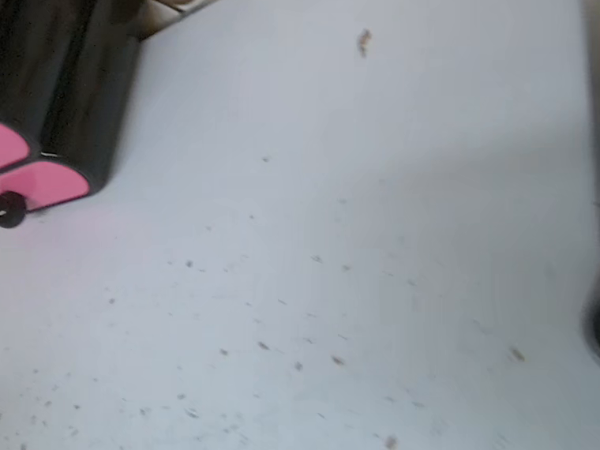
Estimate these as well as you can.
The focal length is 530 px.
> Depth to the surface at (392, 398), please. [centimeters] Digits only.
25.0
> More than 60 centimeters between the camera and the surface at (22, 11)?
No.
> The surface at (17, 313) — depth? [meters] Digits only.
0.417
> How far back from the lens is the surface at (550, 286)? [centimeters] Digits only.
24.0
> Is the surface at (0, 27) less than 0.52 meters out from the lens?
Yes.
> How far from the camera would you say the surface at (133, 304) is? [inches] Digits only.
13.8
